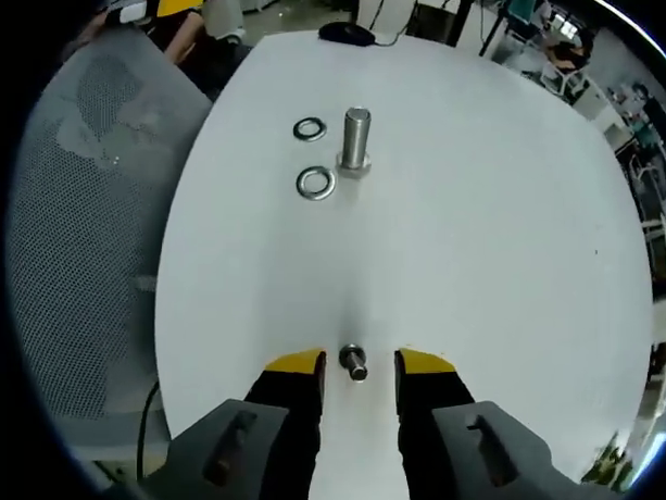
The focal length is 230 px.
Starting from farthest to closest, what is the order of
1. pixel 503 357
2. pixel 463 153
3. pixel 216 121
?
pixel 216 121 > pixel 463 153 > pixel 503 357

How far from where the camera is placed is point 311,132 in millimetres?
226

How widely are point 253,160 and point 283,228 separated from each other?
0.289 feet

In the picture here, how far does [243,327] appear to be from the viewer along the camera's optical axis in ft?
0.572

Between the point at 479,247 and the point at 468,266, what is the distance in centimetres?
2.5

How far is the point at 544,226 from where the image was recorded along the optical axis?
0.193 metres

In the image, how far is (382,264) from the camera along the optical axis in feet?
0.611

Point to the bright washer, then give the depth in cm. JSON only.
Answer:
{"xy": [316, 183], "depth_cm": 20.8}

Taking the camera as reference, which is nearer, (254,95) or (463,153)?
(463,153)

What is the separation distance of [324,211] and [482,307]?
0.556ft

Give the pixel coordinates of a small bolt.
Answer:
[353, 362]

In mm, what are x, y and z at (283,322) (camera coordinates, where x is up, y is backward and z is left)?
(-58, -175, 41)

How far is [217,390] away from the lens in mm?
158

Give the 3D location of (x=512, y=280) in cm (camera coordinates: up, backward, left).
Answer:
(-3.2, -17.8, -17.8)

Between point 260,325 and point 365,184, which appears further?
point 365,184

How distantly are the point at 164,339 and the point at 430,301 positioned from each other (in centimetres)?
25.4

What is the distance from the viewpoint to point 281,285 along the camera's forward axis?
184 mm

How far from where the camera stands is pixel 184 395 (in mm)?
154

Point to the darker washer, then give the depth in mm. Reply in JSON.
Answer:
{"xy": [310, 128], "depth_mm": 228}

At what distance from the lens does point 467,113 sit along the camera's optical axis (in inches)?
9.48
